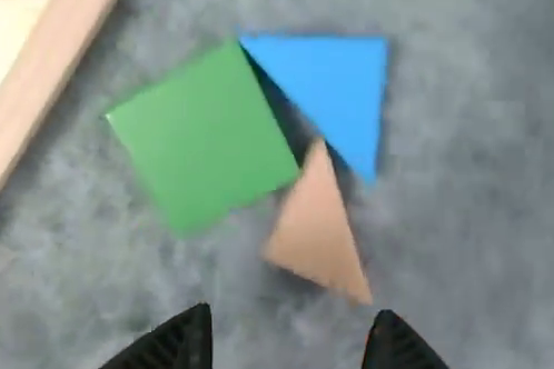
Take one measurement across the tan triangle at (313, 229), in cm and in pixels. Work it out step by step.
Real size ≈ 2.4 cm
Edges: (266, 244), (348, 219)
Size in pixels = √((348 − 266)² + (244 − 219)²) = 86 px
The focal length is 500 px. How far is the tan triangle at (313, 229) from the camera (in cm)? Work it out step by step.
Depth = focal length × real size ÷ size in pixels = 500 × 2.4 ÷ 86 = 14.0 cm
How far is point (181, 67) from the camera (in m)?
0.125
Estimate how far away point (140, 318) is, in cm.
15.2
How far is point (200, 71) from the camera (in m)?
0.120
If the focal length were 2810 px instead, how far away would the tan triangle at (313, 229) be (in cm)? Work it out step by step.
Depth = focal length × real size ÷ size in pixels = 2810 × 2.4 ÷ 86 = 78.4 cm
